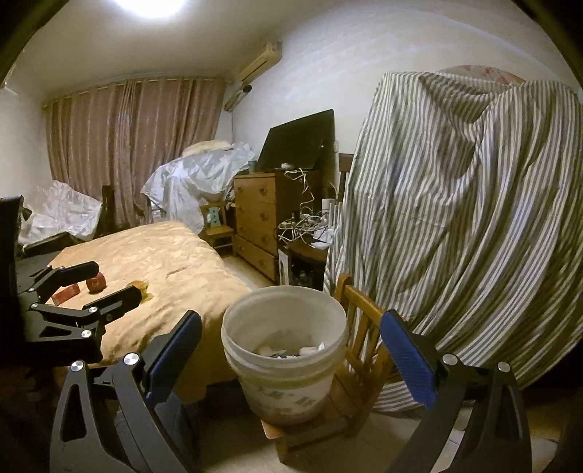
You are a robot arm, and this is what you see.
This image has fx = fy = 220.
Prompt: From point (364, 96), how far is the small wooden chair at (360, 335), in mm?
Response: 1434

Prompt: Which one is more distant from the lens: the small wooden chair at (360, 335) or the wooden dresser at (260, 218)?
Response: wooden dresser

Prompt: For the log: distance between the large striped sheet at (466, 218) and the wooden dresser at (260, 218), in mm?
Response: 1434

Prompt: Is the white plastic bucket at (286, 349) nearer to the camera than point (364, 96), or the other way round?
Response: white plastic bucket at (286, 349)

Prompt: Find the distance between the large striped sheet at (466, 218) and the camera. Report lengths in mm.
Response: 527

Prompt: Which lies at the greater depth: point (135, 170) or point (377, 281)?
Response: point (135, 170)

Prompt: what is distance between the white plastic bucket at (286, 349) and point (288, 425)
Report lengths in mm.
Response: 215

